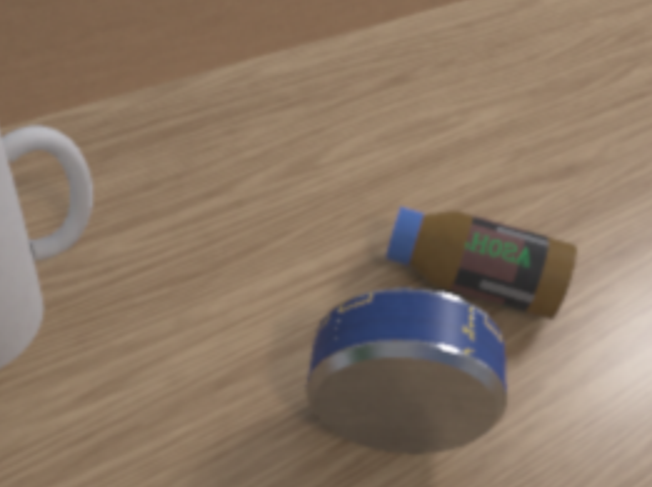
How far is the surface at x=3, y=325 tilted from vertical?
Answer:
2 degrees.
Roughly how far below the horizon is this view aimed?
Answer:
47 degrees.
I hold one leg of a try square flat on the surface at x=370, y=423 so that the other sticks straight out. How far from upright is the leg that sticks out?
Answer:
90 degrees.
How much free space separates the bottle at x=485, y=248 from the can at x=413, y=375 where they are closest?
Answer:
0.058 meters.
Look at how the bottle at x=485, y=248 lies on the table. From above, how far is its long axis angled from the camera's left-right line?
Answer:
17 degrees.
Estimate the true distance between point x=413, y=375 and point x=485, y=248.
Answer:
0.115 meters.
